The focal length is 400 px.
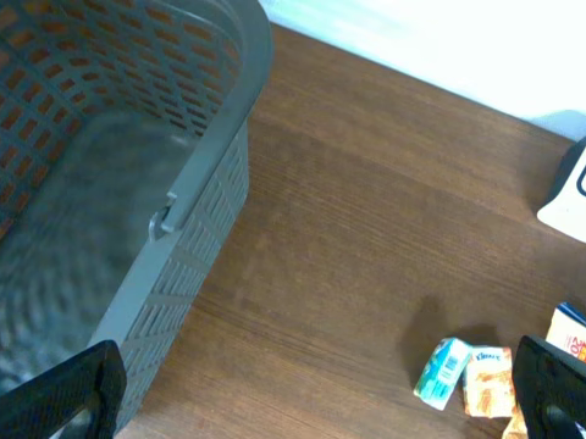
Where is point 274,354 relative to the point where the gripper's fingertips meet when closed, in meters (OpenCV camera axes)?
(-0.028, 0.129, 0.386)

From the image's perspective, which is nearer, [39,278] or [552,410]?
[552,410]

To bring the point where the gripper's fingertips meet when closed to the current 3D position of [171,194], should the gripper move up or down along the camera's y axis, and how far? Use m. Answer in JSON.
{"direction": "up", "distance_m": 0.048}

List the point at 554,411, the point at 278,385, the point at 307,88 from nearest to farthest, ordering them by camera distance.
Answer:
the point at 554,411, the point at 278,385, the point at 307,88

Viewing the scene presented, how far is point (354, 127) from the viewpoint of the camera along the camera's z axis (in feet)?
1.830

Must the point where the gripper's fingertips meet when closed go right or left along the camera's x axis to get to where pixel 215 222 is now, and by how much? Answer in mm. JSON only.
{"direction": "left", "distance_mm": 79}

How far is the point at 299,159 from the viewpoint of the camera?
54.7cm

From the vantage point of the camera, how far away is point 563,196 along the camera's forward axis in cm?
46.1

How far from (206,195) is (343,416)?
319 mm

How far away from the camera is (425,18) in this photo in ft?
1.586

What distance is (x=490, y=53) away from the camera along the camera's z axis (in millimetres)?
482

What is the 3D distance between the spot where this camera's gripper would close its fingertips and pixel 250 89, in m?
0.192

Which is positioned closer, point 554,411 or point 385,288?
point 554,411

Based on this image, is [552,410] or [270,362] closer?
[552,410]

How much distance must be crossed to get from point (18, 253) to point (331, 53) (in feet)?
1.613

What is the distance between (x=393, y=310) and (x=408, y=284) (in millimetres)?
38

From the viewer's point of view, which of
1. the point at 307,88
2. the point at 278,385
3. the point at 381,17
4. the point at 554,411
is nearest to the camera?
the point at 554,411

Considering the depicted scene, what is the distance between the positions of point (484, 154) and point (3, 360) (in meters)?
0.653

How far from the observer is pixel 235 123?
241 mm

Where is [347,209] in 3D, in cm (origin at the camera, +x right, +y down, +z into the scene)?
(7.4, -1.4, 52.6)

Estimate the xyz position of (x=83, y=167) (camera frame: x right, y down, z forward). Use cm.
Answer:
(-26.4, -6.6, 52.2)

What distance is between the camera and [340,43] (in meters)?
0.589

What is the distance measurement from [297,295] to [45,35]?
385 millimetres

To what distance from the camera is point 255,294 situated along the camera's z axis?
0.501 meters

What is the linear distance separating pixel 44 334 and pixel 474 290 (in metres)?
0.520

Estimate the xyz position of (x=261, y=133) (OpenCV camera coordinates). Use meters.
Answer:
(-0.042, -0.120, 0.559)

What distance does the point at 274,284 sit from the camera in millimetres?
503
